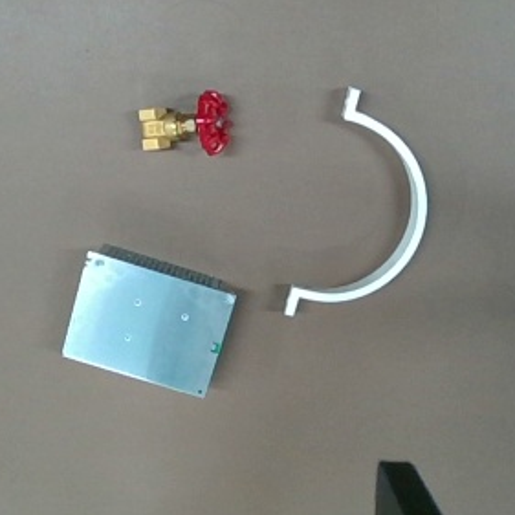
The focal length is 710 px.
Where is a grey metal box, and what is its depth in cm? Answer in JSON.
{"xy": [151, 319], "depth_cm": 60.2}
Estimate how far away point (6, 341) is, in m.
0.655
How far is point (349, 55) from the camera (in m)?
0.586
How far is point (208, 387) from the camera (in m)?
0.652
